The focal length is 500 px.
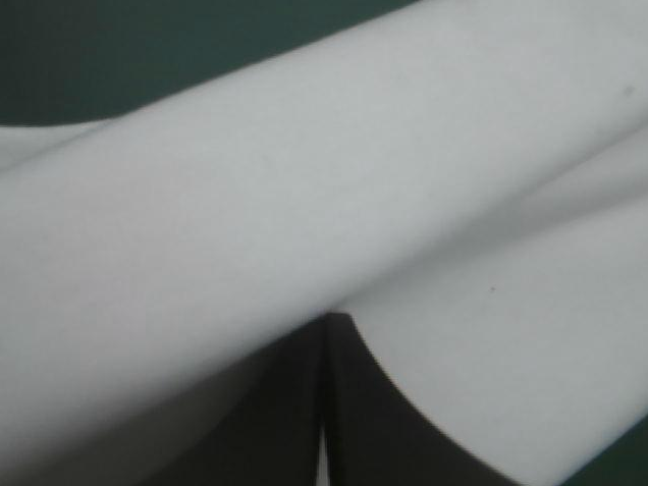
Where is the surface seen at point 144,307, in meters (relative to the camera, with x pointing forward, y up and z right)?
(0.085, -0.011, -0.030)

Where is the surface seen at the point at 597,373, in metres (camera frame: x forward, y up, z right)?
(0.148, -0.037, 0.078)

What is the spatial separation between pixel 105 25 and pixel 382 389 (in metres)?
0.094

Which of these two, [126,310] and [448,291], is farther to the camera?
[448,291]

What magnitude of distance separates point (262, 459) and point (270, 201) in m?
0.046

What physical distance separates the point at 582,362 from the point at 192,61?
0.132 metres

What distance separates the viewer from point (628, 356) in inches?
5.96

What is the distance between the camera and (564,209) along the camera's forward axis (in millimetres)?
147

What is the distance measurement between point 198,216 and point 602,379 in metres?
0.126

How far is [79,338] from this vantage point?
0.082 m

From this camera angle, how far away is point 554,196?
0.145 m

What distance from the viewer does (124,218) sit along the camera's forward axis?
0.283ft

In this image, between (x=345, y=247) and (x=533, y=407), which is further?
(x=533, y=407)

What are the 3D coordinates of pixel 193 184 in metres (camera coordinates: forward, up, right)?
(0.091, 0.011, -0.024)

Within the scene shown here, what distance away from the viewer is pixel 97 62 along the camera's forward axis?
108 mm

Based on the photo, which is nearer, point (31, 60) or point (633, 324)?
point (31, 60)

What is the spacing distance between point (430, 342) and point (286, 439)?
0.236 feet

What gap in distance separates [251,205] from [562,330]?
0.101 m

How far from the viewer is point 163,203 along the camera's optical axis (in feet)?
0.290

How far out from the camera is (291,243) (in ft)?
0.313

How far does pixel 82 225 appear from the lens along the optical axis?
84 millimetres
